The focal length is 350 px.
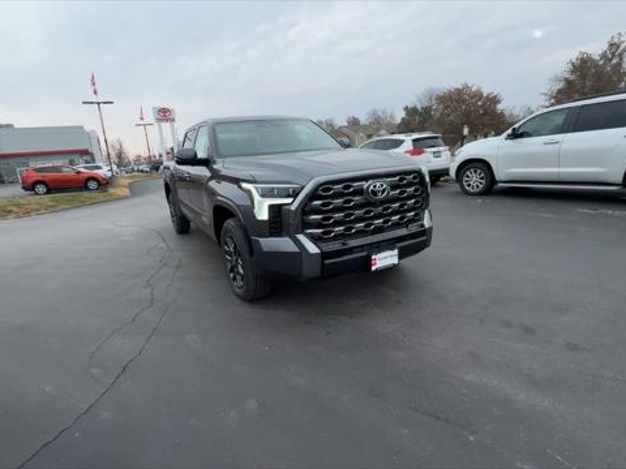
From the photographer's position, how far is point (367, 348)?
2.71 metres

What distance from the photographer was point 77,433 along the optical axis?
1911 mm

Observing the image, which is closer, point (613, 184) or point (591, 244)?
point (591, 244)

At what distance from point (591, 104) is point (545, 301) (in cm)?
538

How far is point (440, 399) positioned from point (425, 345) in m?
0.56

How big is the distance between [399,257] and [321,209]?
89cm

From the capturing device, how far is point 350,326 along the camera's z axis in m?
3.02

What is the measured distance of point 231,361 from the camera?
2.57 m

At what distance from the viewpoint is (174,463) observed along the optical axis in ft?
5.69

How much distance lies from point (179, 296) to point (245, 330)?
1.15 metres

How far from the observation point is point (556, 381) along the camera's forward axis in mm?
2371

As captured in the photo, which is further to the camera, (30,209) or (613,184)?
(30,209)

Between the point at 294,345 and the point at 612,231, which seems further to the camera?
the point at 612,231

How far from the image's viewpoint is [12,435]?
1.87 m

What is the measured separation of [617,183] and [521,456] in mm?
6744

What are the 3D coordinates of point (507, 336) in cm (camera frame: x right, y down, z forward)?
(147, 79, 286)

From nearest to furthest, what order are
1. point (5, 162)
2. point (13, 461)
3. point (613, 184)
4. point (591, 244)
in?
point (13, 461) → point (591, 244) → point (613, 184) → point (5, 162)

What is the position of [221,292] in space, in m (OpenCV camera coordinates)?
(-1.02, 0.64, 3.77)

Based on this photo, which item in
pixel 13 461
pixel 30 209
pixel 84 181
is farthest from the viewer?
pixel 84 181

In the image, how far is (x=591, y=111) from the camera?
689cm

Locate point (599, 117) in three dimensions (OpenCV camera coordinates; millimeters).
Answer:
(5011, -2063, 6791)

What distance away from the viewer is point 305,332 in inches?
116

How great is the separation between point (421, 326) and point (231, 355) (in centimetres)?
157
